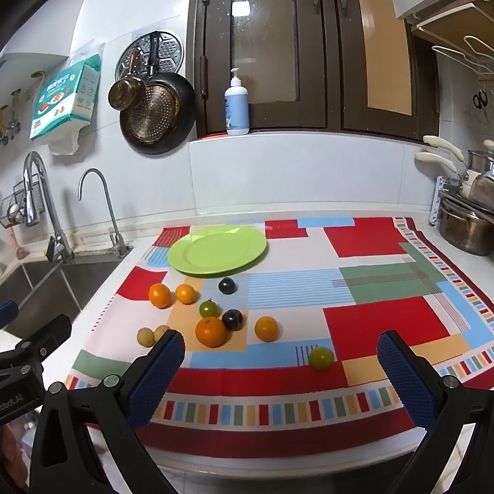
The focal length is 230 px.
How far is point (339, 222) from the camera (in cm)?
60.5
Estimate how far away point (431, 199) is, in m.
0.613
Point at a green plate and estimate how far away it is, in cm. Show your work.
Position in the image: (225, 247)
Edges: (167, 257), (266, 241)
Span in pixels = sqrt((266 - 167)^2 + (257 - 241)^2) = 100 px
Actual span: about 21.4 cm
Depth = focal length * actual span / span in pixels = 230 * 21.4 / 100 = 49.2 cm
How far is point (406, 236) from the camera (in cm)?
55.4
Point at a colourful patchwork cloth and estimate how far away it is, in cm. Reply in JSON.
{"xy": [337, 282], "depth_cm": 39.9}
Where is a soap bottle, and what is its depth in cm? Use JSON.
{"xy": [236, 97], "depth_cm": 45.5}
